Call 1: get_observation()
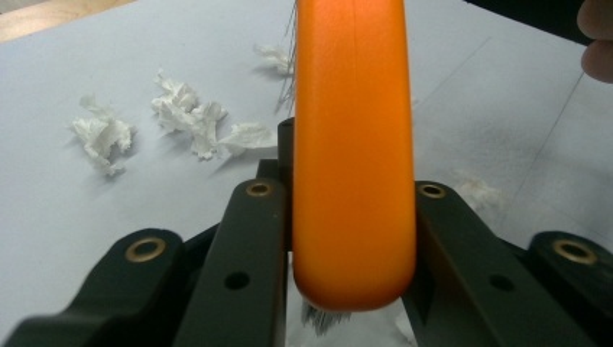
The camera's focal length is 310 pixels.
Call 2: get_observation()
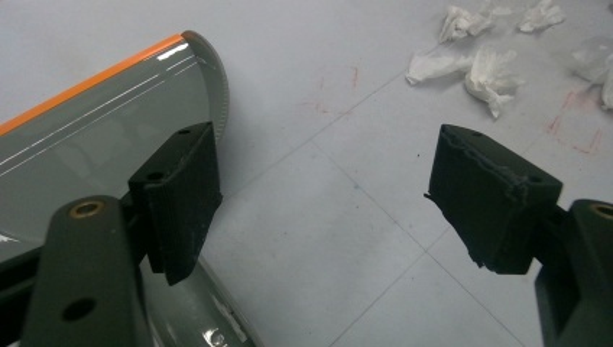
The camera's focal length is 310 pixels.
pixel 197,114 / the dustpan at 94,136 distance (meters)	0.067
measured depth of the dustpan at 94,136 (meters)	0.203
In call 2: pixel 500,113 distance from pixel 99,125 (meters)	0.262
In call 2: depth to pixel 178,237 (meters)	0.079
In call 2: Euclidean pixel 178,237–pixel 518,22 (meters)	0.280
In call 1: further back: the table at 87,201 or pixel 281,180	table at 87,201
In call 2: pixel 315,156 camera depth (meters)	0.191
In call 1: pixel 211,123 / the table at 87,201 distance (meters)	0.088
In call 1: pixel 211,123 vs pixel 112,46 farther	pixel 112,46
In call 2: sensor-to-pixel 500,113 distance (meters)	0.200
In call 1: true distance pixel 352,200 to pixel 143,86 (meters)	0.237
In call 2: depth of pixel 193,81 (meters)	0.221
